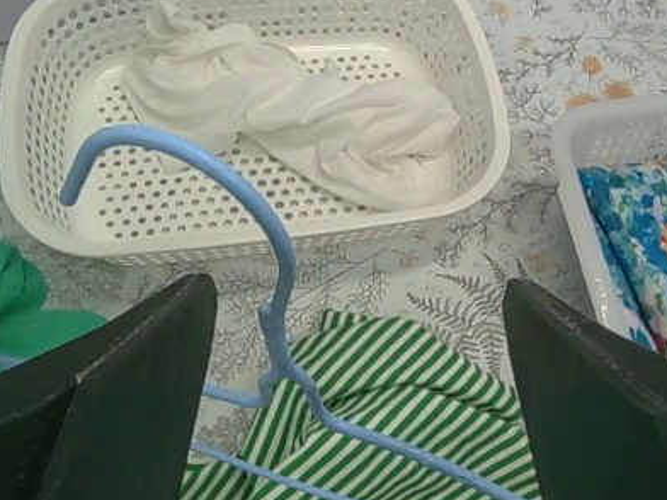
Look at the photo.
**Out of the spot at pixel (x=249, y=179) and the spot at pixel (x=455, y=204), which one is the farther away? Answer in a sentence.**
Between the spot at pixel (x=249, y=179) and the spot at pixel (x=455, y=204), the one lying at greater depth is the spot at pixel (x=249, y=179).

**Can you tell how far the spot at pixel (x=341, y=289) is from the camera (millimetres)? Answer in a sentence.**
The distance between the lens and the spot at pixel (x=341, y=289) is 520 millimeters.

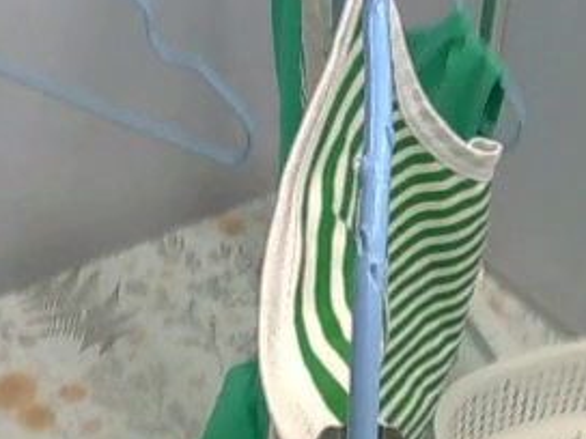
**Out of the spot at pixel (x=574, y=427) and the spot at pixel (x=134, y=218), which one is the farther away? Answer in a sentence.**
Between the spot at pixel (x=574, y=427) and the spot at pixel (x=134, y=218), the one lying at greater depth is the spot at pixel (x=134, y=218).

**Can you tell how far the spot at pixel (x=54, y=422) is from the camera (millimetres)? Answer in a sentence.**
The distance between the lens and the spot at pixel (x=54, y=422) is 739 millimeters.

